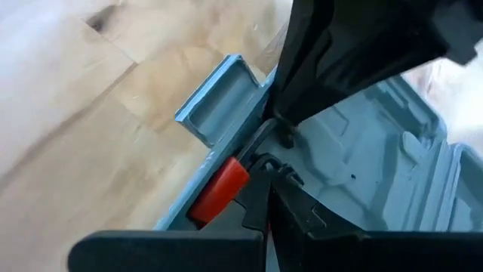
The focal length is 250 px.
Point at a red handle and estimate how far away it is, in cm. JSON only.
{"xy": [220, 187], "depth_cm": 10.1}
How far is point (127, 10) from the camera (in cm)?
12.1
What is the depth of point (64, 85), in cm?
10.4
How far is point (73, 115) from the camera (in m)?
0.10
